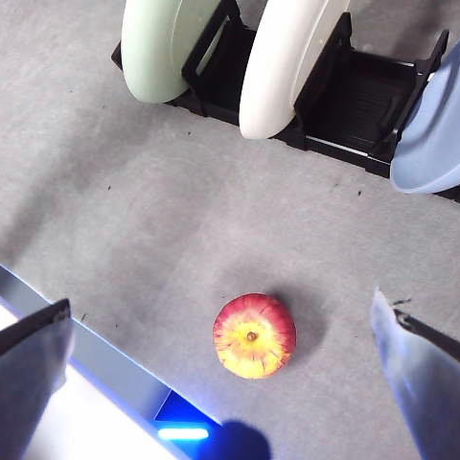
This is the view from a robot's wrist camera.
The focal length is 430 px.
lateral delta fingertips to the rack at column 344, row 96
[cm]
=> right: 12.5 centimeters
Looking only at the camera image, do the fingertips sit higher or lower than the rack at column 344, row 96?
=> lower
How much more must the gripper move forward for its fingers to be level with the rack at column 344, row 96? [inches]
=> ~14.2 inches
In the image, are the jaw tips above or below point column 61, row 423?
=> above
